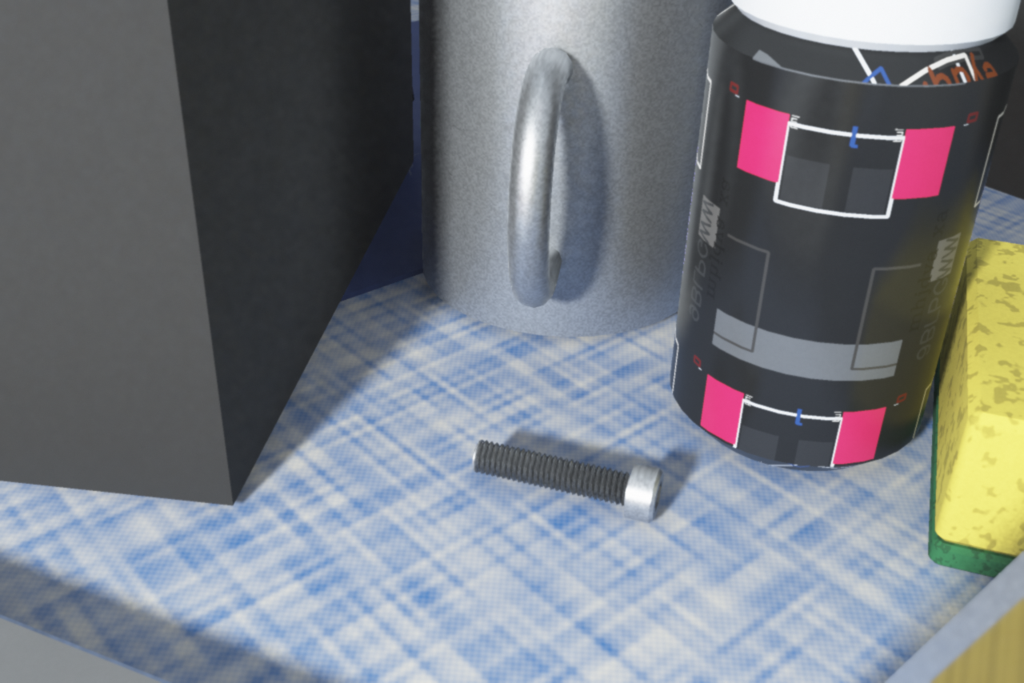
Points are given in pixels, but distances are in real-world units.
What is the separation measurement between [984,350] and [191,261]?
16.7cm

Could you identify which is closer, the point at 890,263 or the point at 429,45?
the point at 890,263

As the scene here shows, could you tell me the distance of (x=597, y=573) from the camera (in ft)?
0.783

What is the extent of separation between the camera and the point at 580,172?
0.953 feet

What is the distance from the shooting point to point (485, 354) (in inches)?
12.24

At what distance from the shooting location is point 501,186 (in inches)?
11.72

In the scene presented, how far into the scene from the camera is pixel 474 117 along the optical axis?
29.3 cm

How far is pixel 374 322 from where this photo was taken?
0.324 m

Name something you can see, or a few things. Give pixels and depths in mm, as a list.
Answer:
- bolt [575,477]: 253 mm

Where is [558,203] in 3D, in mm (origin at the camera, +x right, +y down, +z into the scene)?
(12, -36, 296)

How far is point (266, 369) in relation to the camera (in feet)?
0.873

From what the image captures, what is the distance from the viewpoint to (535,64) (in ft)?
0.855

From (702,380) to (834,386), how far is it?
0.103ft

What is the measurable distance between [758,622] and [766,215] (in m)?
0.084

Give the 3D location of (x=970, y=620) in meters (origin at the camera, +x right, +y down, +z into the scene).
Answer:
(0.049, 0.030, 0.121)

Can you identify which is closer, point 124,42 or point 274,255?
point 124,42

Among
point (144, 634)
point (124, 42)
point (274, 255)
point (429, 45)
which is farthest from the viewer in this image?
point (429, 45)

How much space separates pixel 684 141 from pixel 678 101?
1.2cm
